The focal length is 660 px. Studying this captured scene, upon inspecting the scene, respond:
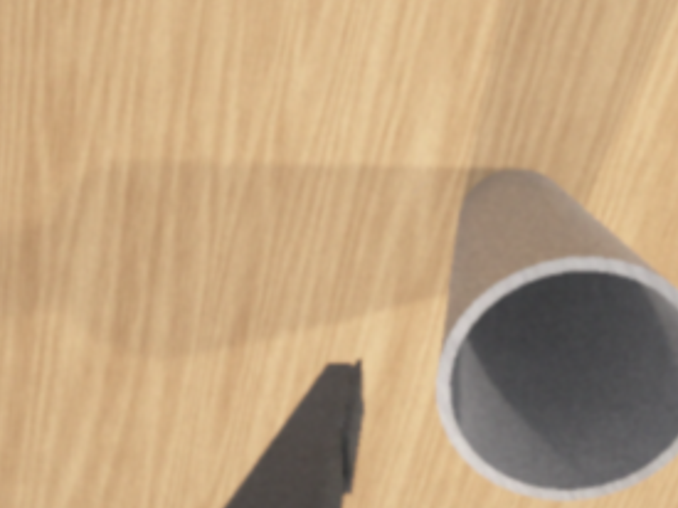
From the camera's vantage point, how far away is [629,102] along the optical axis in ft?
0.746

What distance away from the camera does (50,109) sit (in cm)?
25.8

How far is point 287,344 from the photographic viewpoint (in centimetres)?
28.4

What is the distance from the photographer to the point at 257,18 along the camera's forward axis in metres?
0.235

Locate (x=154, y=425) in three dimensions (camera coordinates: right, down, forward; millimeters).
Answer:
(-77, 72, 306)

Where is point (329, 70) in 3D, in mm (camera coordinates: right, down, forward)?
(-3, -67, 238)

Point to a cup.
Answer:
(563,346)

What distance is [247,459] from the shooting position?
30.8 centimetres

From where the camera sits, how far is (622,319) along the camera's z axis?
0.624ft

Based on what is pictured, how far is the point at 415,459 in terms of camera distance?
29.9 centimetres

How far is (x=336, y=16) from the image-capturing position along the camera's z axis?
0.230 meters
